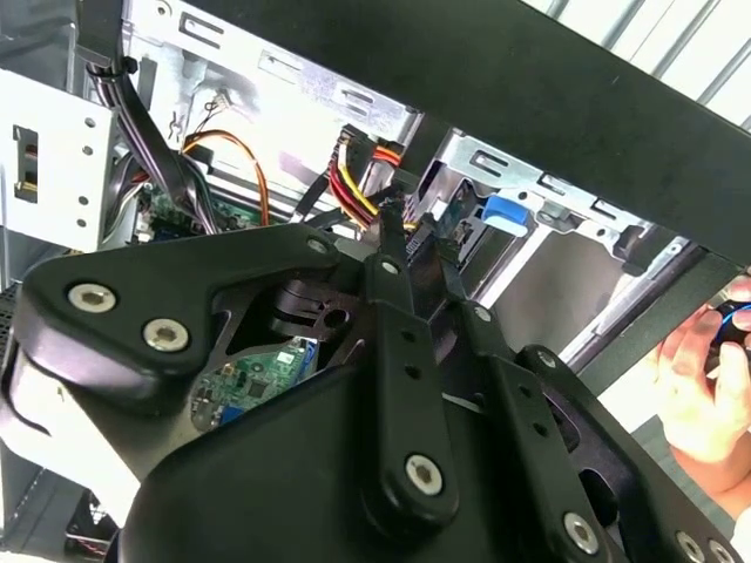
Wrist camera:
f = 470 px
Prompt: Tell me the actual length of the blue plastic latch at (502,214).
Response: roughly 1.6 centimetres

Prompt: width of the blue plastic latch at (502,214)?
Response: roughly 1.1 centimetres

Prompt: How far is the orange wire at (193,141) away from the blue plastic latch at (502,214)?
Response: roughly 20.6 centimetres

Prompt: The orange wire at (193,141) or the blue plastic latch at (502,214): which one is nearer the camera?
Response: the blue plastic latch

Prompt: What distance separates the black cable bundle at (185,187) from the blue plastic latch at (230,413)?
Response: roughly 28.6 centimetres

